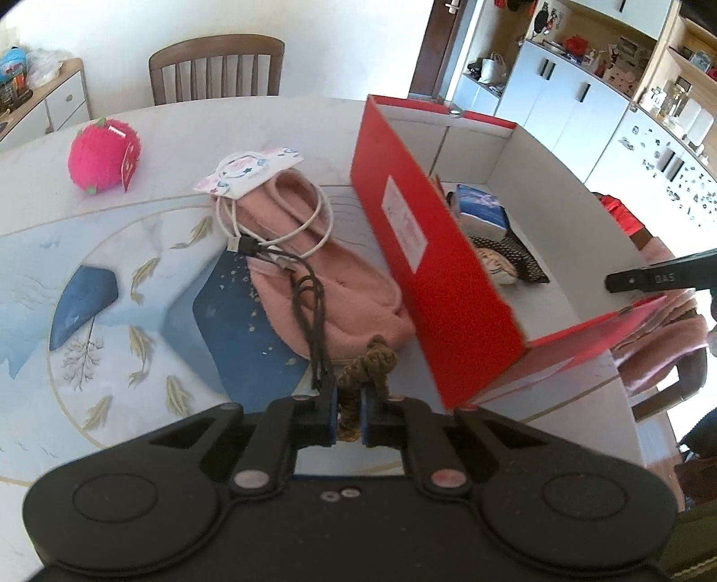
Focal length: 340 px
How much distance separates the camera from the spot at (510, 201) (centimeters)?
roughly 38.0 centimeters
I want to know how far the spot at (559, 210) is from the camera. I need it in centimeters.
roughly 30.9 centimeters
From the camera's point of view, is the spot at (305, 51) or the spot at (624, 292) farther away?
the spot at (305, 51)
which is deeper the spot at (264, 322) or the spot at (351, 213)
the spot at (351, 213)
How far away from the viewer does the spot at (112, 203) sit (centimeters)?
roughly 29.1 centimeters
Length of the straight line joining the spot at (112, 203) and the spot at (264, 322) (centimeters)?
roughly 24.3 centimeters
